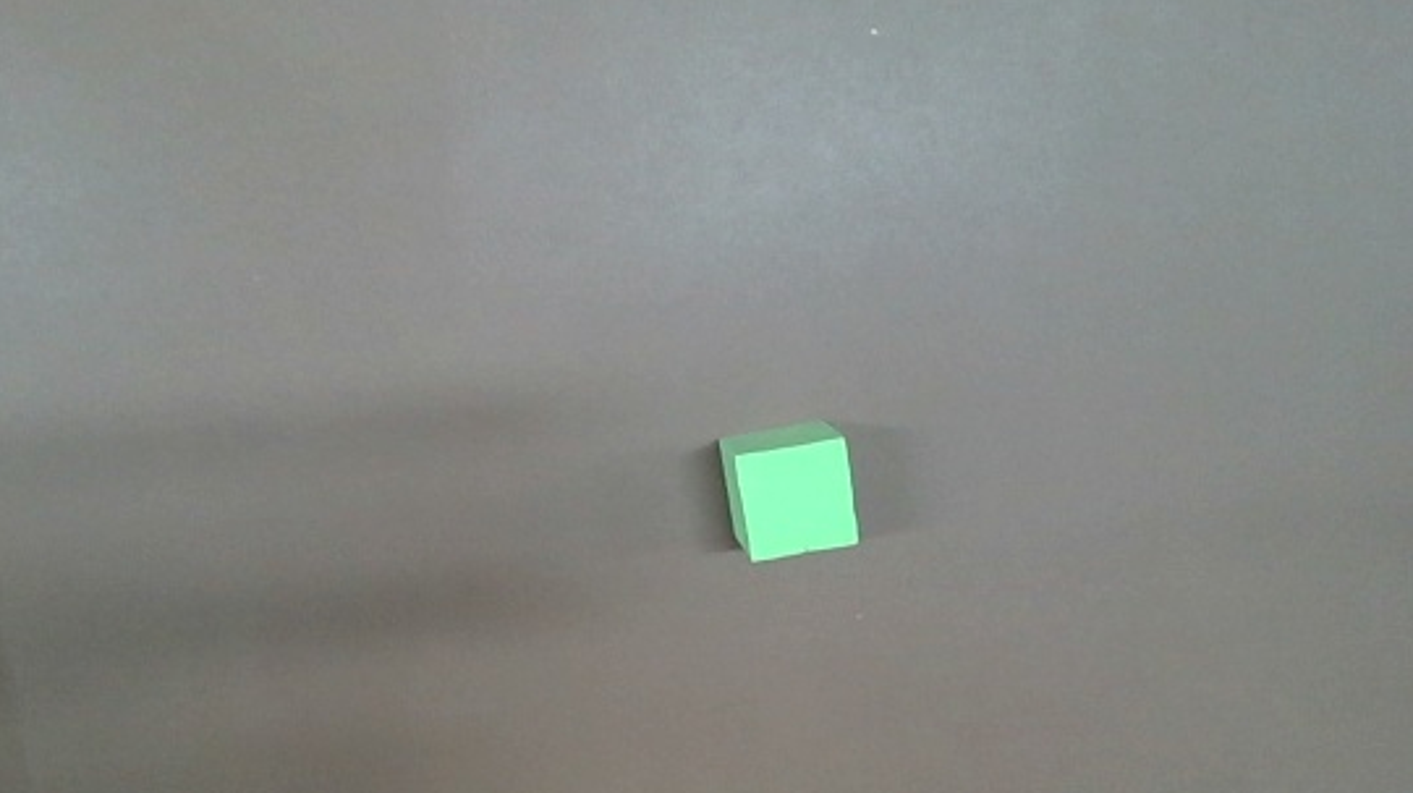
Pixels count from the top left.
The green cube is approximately 6.5 cm in width.
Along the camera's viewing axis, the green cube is 53.2 cm out.
